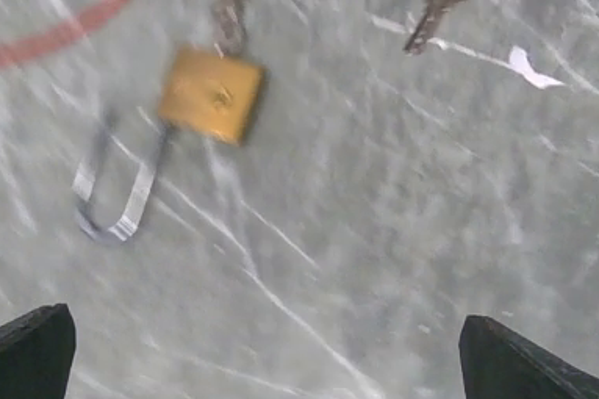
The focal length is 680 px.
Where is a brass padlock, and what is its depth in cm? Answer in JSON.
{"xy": [210, 94], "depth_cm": 39.0}
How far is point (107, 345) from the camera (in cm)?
41.1
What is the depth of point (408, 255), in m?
0.373
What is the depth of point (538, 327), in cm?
35.5
